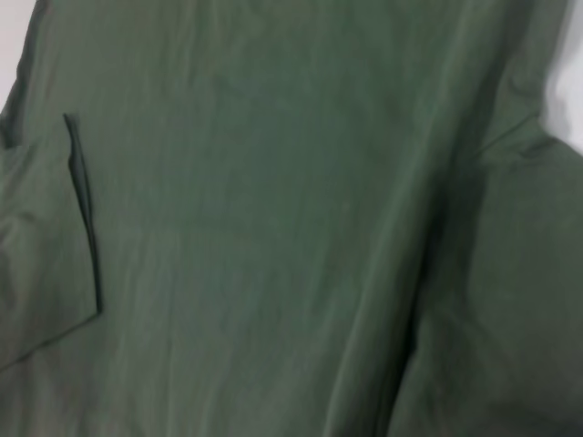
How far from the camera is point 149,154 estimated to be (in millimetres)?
390

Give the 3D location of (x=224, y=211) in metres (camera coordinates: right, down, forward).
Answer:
(-0.043, -0.005, 0.329)

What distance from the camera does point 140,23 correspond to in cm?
43.8

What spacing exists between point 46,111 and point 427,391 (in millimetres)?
427

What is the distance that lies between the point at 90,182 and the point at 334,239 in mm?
238

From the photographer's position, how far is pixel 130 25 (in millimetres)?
446

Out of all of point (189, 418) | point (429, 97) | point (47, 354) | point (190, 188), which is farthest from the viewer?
point (47, 354)

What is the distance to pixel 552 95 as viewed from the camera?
22.6 centimetres

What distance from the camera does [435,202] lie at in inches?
9.60

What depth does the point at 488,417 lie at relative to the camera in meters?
0.213

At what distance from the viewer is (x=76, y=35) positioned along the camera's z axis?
1.643 ft

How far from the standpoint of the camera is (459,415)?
0.719ft

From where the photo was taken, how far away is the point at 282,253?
29.4 cm

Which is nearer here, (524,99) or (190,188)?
(524,99)

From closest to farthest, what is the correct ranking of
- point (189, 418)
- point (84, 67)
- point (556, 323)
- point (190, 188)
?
point (556, 323), point (189, 418), point (190, 188), point (84, 67)

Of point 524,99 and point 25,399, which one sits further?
point 25,399

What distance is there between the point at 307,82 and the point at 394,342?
0.154 metres

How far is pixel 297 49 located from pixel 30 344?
11.66 inches

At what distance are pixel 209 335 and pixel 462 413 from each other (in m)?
0.149

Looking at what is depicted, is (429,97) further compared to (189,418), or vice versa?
(189,418)

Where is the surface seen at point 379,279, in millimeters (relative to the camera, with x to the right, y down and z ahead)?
(38, 28, 253)

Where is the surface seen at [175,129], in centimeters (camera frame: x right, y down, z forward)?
(-8.3, -6.2, 37.8)

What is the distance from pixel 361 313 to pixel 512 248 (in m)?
0.073
